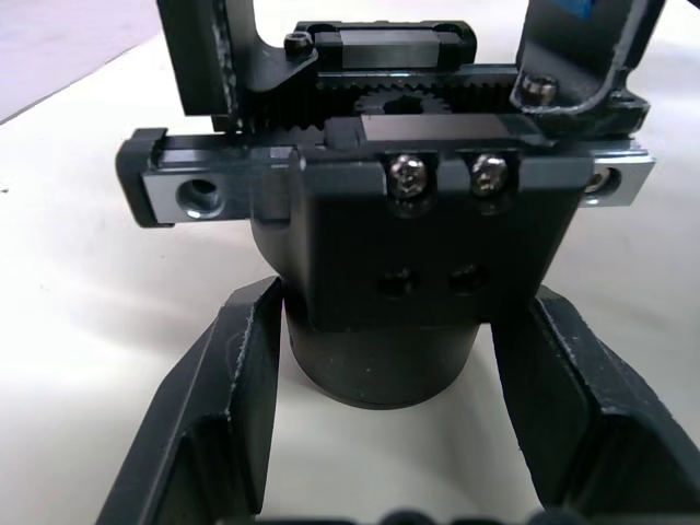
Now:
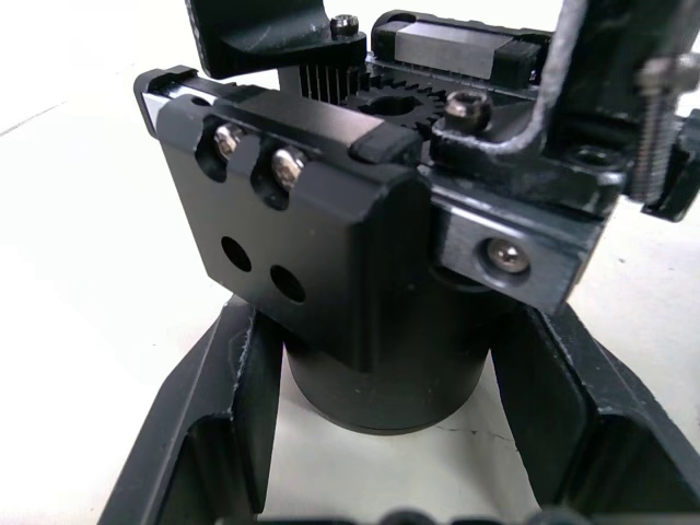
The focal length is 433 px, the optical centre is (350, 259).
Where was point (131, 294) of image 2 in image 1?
[187, 271]
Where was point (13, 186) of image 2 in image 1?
[36, 168]
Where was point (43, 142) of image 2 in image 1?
[56, 124]
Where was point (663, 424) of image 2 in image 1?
on the gripper
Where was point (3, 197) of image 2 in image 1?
[28, 179]
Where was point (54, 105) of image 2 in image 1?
[59, 87]
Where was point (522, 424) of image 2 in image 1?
on the gripper
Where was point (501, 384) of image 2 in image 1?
on the gripper
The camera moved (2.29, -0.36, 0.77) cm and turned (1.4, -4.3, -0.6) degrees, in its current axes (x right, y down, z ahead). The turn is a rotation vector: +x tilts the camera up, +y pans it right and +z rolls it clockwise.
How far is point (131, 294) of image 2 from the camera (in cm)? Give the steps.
In image 1: (187, 271)
Lens distortion: small
Without the rotation = (187, 271) rotated by (-1.4, 4.3, 0.6) degrees = (223, 280)
Parallax in x = 223 - 131 = 92 px
Pixels from centre = 223 - 350 = -127 px
Depth = (focal length × move right - pixels from centre × move ahead) / parallax = (433 × 2.29 - (-127) × 0.77) / 92 = (991.57 - (-97.79)) / 92 = 1089.36 / 92 = 11.8 cm
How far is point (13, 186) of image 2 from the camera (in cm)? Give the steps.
In image 1: (36, 168)
Lens distortion: small
Without the rotation = (36, 168) rotated by (-1.4, 4.3, 0.6) degrees = (85, 180)
Parallax in x = 85 - 13 = 72 px
Pixels from centre = 85 - 350 = -265 px
Depth = (focal length × move right - pixels from centre × move ahead) / parallax = (433 × 2.29 - (-265) × 0.77) / 72 = (991.57 - (-204.05)) / 72 = 1195.62 / 72 = 16.6 cm
